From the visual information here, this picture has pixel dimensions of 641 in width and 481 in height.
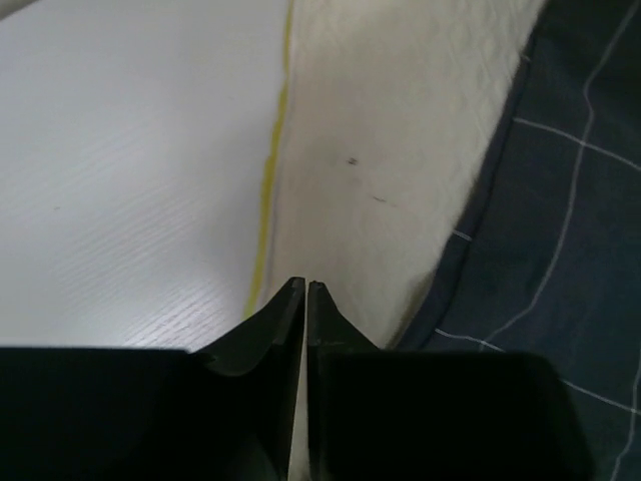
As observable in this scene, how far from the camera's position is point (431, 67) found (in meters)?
0.169

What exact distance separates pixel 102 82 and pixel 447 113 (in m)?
0.202

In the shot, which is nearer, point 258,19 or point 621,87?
point 621,87

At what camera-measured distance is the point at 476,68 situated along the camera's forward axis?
0.557 feet

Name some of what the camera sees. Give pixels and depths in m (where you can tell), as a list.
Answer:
- pillowcase (561, 200): 0.177 m
- pillow (391, 150): 0.172 m
- yellow band (272, 171)

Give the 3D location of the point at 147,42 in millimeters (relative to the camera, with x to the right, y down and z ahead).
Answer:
(-106, -124, 239)

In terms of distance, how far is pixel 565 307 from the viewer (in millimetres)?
180

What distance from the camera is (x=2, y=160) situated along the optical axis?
0.228m

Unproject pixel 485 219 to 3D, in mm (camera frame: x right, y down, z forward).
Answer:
(72, -11, 172)

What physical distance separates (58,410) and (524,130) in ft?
0.634

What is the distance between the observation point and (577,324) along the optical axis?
182 mm

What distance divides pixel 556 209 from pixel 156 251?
0.722 ft

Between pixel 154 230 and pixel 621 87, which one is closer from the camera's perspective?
pixel 621 87

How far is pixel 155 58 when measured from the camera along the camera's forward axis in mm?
240

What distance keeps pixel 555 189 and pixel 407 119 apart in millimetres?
75

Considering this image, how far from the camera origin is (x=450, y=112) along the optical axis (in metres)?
0.171

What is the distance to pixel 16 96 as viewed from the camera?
228mm

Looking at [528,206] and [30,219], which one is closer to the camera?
[528,206]
